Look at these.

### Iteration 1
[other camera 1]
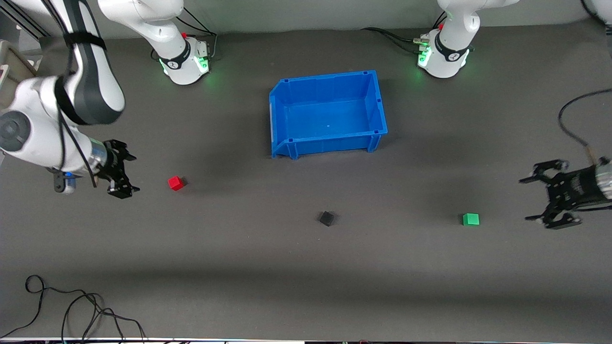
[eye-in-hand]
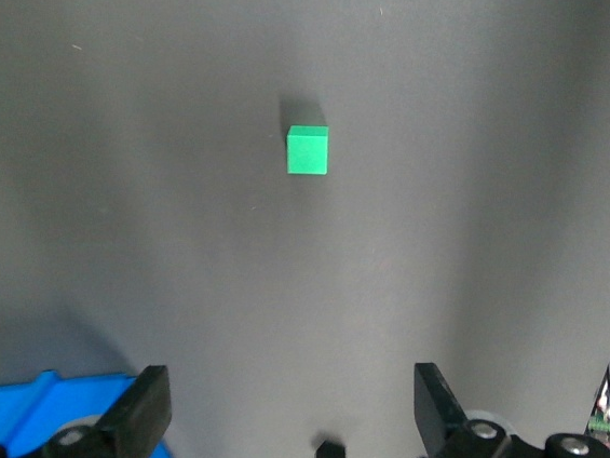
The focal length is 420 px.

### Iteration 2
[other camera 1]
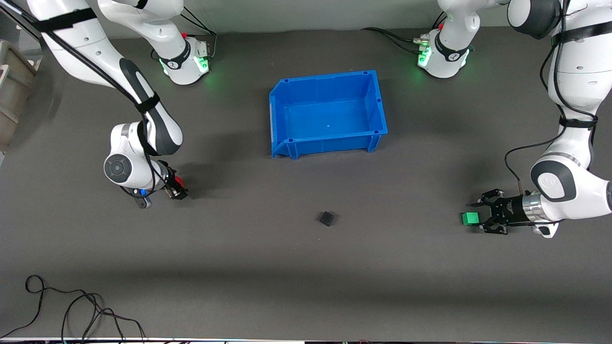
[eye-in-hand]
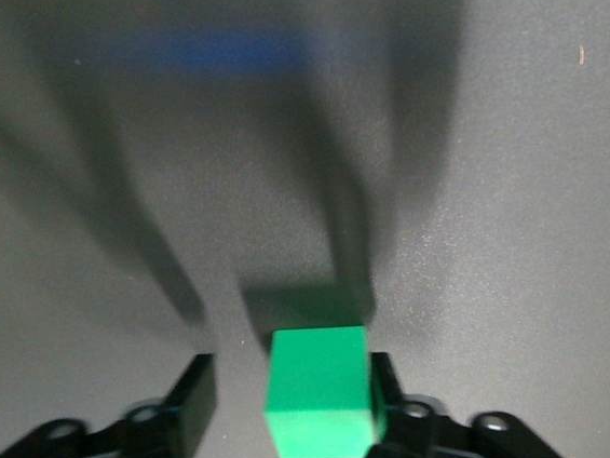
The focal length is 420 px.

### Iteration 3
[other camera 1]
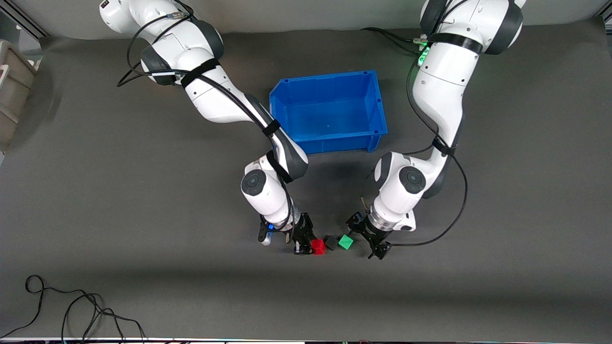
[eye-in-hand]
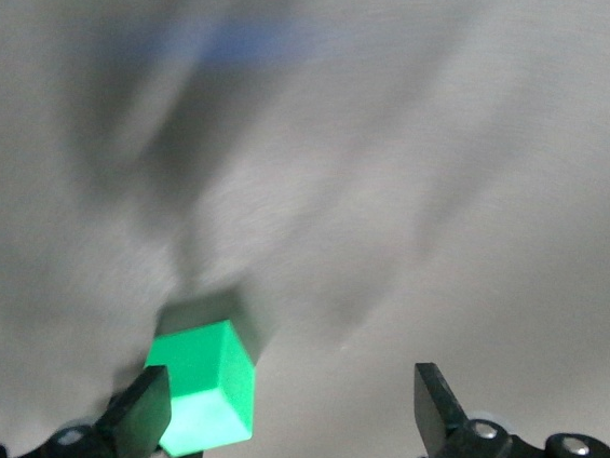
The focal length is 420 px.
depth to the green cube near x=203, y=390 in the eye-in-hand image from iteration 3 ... 150 mm
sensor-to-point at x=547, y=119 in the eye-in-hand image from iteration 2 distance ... 103 mm
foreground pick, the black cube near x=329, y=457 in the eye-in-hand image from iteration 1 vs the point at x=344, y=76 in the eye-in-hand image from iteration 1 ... The point at x=344, y=76 in the eye-in-hand image from iteration 1
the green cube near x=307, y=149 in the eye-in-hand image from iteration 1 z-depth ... 372 mm
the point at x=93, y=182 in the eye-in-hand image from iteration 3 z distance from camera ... 143 mm
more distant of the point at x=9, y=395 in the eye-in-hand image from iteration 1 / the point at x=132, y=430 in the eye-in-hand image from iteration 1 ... The point at x=9, y=395 in the eye-in-hand image from iteration 1
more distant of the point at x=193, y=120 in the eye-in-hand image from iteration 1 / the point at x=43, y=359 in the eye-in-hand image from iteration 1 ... The point at x=43, y=359 in the eye-in-hand image from iteration 1
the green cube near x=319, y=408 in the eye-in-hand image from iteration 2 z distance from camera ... 134 mm
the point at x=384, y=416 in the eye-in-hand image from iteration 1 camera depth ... 582 mm
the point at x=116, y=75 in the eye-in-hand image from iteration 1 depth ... 382 mm
